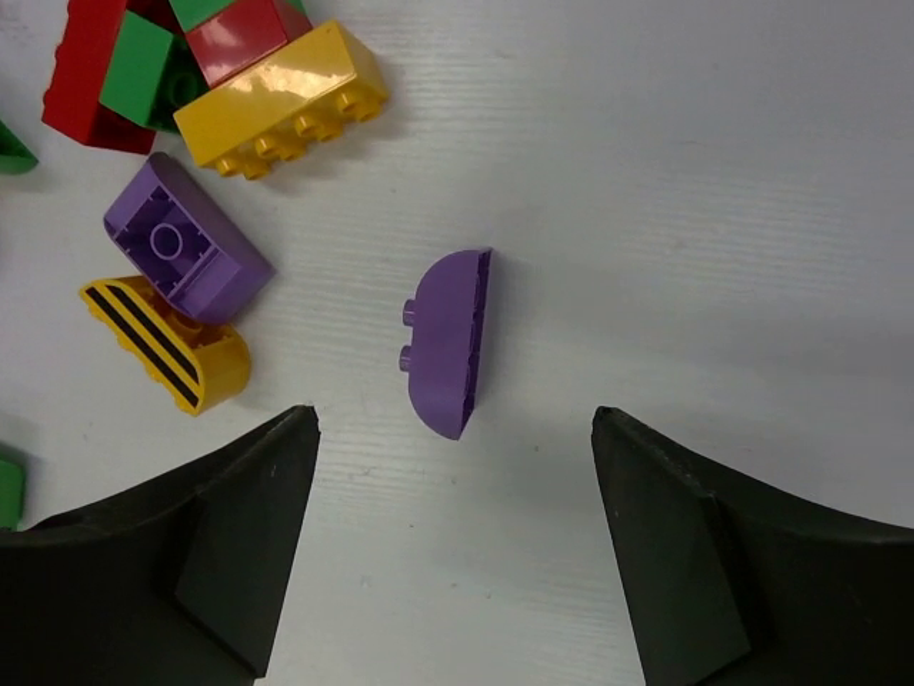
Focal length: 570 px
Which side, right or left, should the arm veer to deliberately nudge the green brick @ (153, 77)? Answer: left
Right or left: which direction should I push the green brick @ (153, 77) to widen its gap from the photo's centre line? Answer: left
